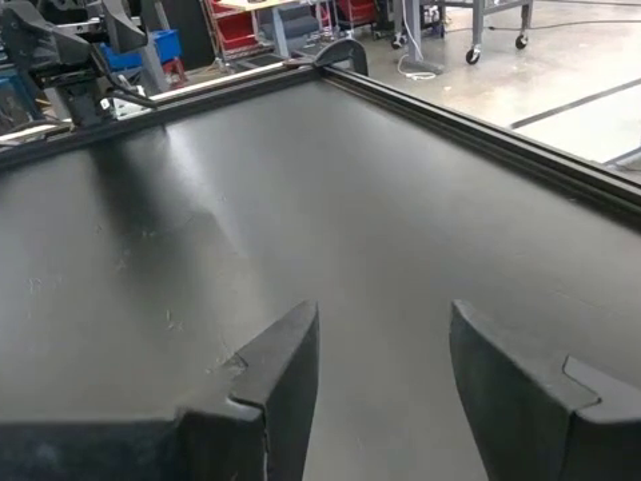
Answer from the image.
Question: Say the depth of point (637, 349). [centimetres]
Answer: 21.0

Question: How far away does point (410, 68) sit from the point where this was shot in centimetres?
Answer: 320.5

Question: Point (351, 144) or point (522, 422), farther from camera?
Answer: point (351, 144)

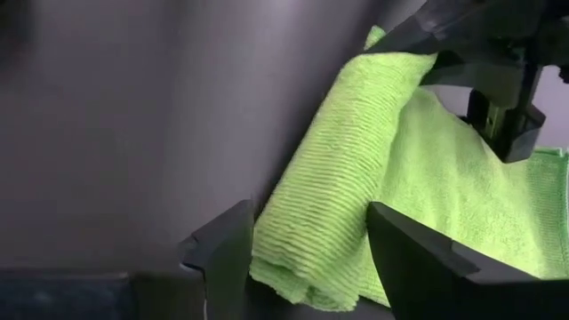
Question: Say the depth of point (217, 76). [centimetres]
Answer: 16.4

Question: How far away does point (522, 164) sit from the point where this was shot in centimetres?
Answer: 22.2

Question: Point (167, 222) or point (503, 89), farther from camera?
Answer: point (503, 89)

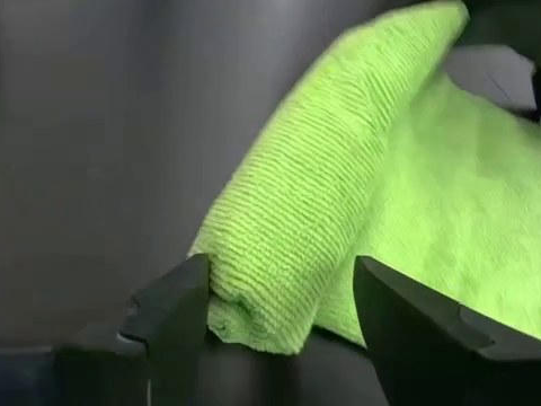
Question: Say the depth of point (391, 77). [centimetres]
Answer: 13.8

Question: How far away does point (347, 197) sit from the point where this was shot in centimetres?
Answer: 11.9

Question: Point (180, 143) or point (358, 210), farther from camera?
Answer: point (180, 143)

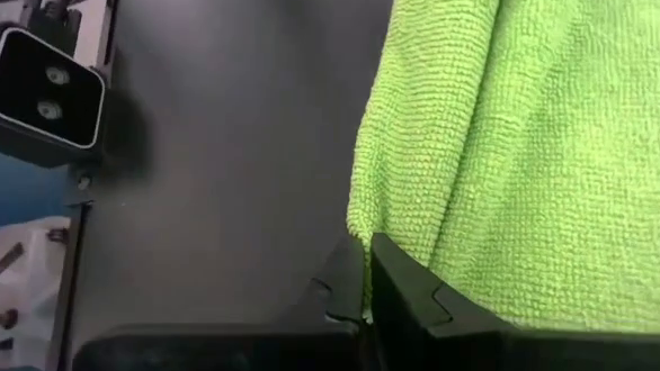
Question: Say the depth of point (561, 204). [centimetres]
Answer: 9.8

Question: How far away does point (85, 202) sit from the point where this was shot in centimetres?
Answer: 17.8

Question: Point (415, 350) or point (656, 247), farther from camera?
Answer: point (656, 247)

